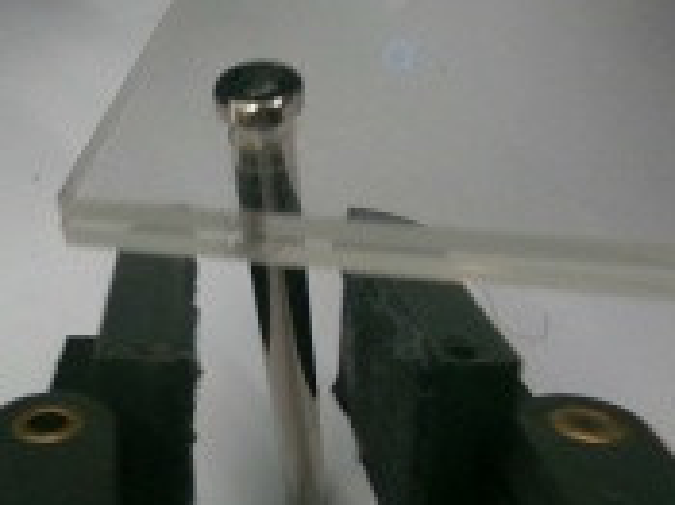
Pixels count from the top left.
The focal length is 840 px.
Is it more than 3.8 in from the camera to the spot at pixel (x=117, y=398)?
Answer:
Nope.
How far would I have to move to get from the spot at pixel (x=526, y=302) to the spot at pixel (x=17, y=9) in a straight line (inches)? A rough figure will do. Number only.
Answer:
6
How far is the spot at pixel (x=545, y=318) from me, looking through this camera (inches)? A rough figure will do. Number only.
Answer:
5
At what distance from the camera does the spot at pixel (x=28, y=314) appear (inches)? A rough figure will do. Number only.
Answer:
6
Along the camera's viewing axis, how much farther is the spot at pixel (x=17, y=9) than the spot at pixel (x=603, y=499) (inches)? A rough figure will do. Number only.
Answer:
5
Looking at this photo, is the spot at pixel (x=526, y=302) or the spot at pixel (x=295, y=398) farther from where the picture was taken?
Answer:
spot at pixel (x=526, y=302)
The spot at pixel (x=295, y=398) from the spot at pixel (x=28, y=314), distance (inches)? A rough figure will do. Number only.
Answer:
3
